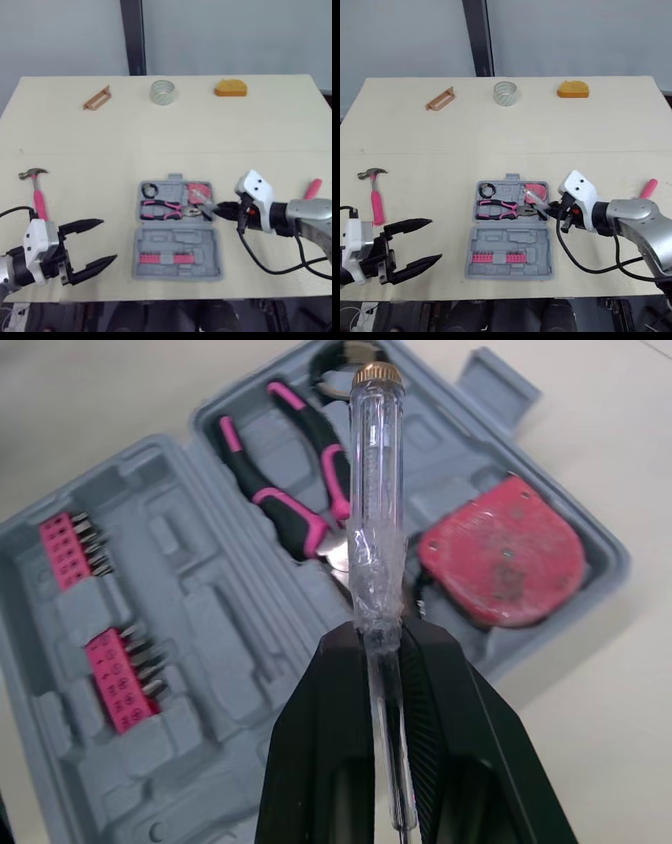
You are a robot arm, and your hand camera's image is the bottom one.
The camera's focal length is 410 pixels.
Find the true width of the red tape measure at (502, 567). 5.8 cm
